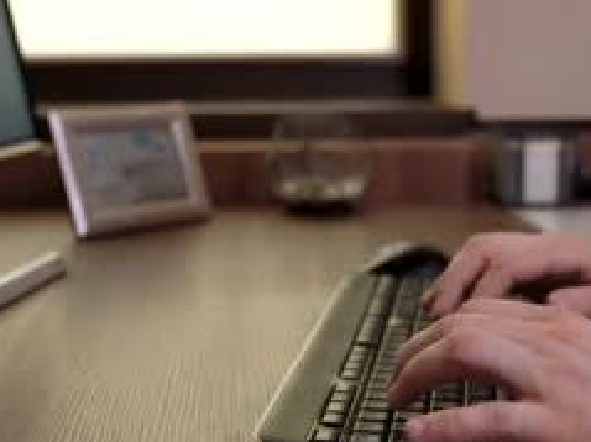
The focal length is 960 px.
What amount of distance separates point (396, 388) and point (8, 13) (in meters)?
0.78

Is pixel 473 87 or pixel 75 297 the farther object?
pixel 473 87

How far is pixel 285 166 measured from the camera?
140 centimetres

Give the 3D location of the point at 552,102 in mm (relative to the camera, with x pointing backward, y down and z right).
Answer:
(-1482, -185, 400)

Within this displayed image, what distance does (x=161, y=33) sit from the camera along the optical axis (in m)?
1.65

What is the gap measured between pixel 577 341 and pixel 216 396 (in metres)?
0.27

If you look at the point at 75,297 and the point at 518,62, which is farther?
the point at 518,62

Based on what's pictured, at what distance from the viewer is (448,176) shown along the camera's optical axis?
1.46 m

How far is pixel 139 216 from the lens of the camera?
1285 mm

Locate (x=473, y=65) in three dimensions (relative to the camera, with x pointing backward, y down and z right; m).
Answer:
(-1.46, -0.24, 0.27)

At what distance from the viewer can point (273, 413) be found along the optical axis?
561 millimetres

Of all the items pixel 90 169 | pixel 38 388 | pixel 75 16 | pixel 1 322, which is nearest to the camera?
pixel 38 388

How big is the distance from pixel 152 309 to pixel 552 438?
50 centimetres

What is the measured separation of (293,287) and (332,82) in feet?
2.51

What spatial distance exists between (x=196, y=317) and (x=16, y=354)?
157 millimetres

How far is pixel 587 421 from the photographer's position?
0.49 m

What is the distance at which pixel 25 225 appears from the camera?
52.9 inches

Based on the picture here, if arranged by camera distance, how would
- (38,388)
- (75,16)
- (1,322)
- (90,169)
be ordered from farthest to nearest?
(75,16)
(90,169)
(1,322)
(38,388)

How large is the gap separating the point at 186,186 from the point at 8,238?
24cm

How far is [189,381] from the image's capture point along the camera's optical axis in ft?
2.32

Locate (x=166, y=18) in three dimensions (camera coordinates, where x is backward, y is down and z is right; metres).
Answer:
(-1.64, -0.33, -0.20)

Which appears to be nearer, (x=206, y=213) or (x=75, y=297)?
(x=75, y=297)

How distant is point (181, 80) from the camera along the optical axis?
5.43ft
